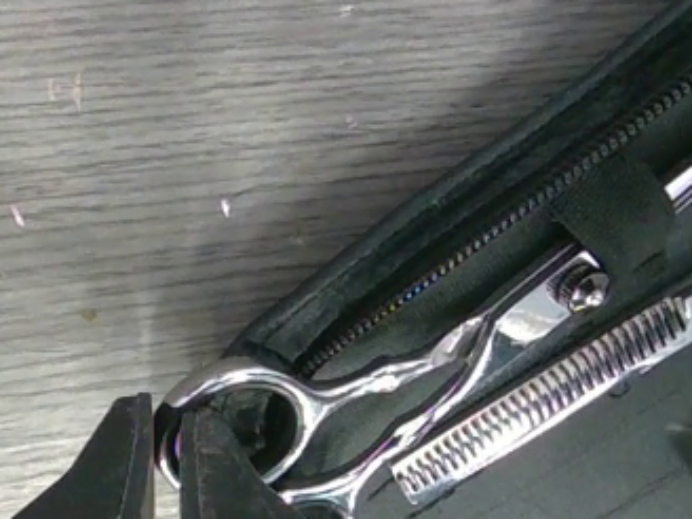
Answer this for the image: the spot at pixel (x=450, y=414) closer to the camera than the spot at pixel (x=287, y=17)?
No.

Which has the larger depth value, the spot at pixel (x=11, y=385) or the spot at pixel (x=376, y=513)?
spot at pixel (x=376, y=513)

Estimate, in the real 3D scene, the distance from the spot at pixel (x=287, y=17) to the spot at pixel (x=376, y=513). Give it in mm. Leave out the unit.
95

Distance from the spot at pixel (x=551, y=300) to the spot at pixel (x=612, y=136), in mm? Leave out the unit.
29

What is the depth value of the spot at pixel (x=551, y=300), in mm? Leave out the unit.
166

